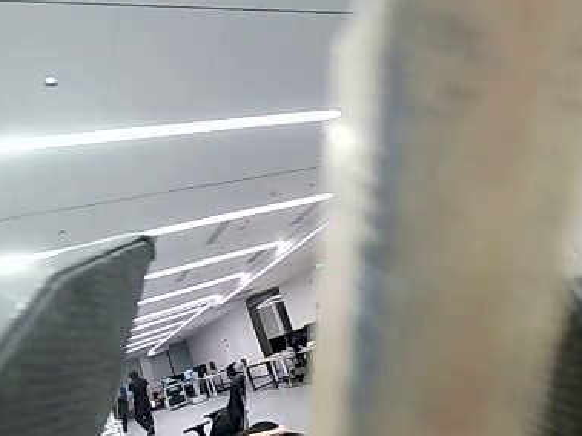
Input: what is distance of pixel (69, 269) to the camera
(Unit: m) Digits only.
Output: 0.072
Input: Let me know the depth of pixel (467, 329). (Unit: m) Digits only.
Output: 0.064
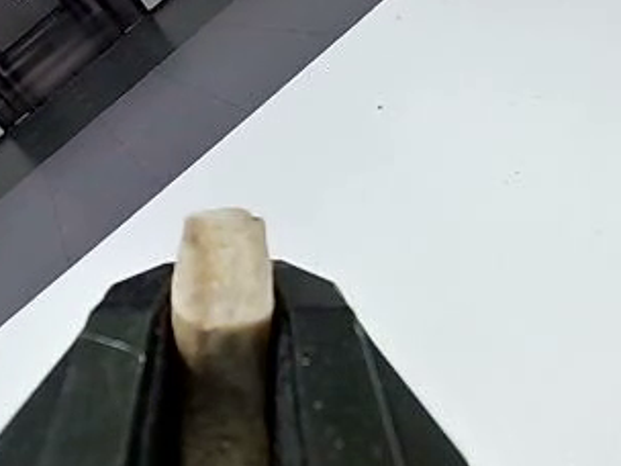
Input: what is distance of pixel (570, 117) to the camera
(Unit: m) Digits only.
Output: 0.251
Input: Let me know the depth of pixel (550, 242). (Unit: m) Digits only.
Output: 0.210
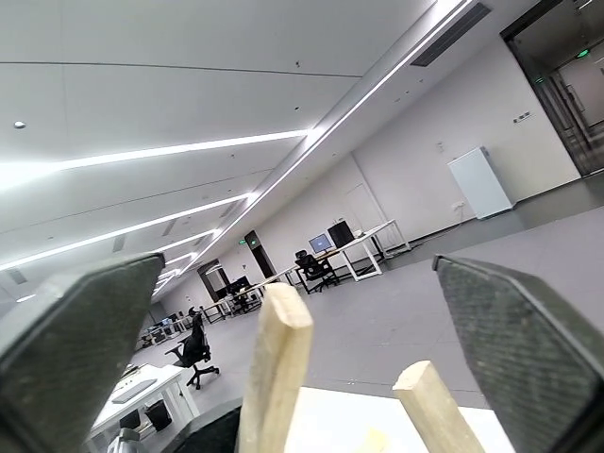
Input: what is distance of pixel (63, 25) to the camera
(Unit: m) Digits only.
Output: 1.525
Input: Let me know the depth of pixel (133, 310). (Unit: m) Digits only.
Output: 0.077
